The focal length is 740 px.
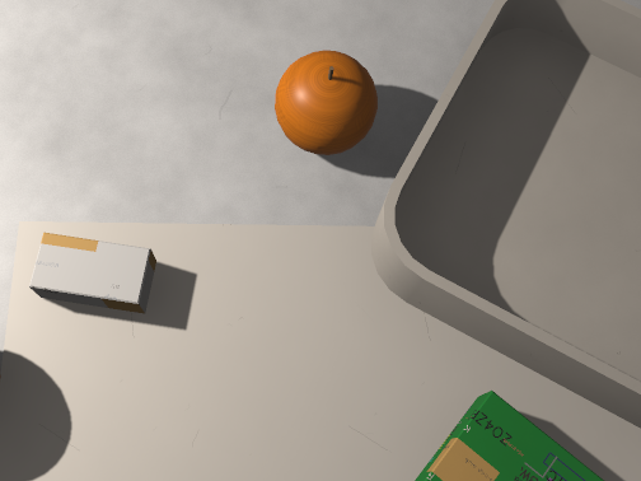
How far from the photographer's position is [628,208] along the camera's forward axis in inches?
18.23

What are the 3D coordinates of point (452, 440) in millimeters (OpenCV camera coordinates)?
(69, 105, 390)

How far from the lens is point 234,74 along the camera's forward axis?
0.48 metres

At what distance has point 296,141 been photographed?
43.8cm

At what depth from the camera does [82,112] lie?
46.4cm

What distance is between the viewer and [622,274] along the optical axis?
44.9cm

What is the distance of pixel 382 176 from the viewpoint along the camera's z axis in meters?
0.46

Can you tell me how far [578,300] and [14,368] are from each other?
326mm

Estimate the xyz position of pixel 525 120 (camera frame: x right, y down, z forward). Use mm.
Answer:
(130, -76, 478)

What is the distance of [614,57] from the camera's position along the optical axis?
49.0 cm

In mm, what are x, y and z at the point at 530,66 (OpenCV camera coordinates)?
(137, -113, 491)

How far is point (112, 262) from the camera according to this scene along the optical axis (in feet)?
1.33

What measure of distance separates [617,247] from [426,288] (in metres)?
0.14

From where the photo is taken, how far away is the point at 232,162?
0.46 m

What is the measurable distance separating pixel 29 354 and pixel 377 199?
0.22 meters
